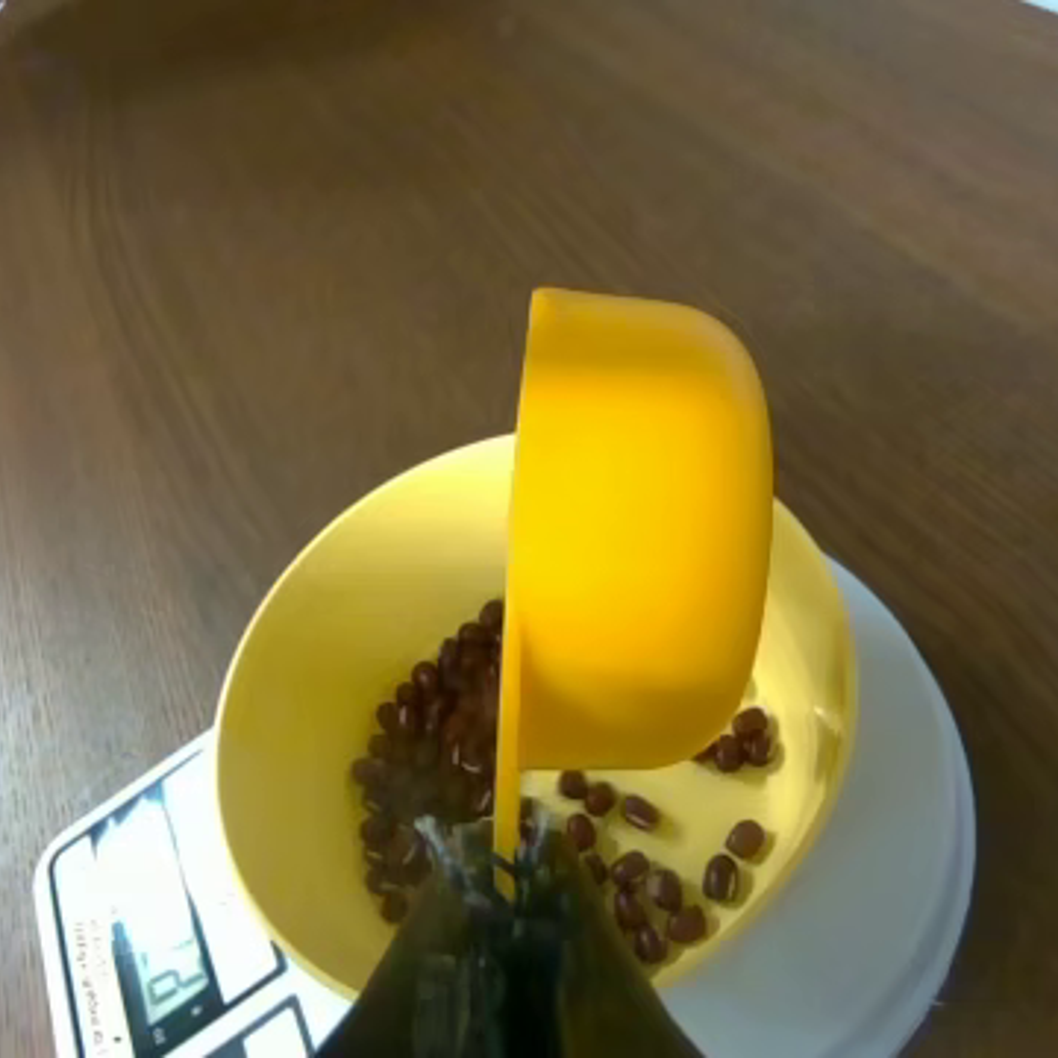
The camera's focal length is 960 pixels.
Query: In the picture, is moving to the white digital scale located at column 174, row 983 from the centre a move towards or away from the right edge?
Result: Away from.
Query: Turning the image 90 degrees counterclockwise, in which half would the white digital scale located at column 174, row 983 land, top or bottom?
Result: Bottom.
